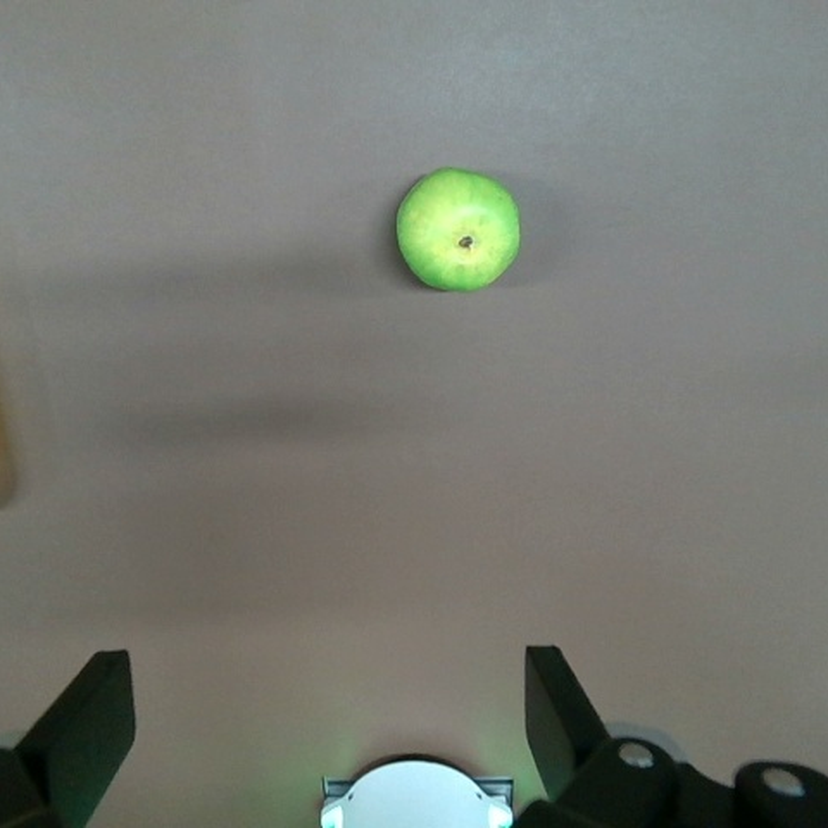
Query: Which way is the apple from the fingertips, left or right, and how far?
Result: Estimate: 6.4 cm right.
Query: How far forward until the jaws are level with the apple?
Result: Around 25.0 cm to go.
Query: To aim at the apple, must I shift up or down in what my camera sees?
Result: Direction: up.
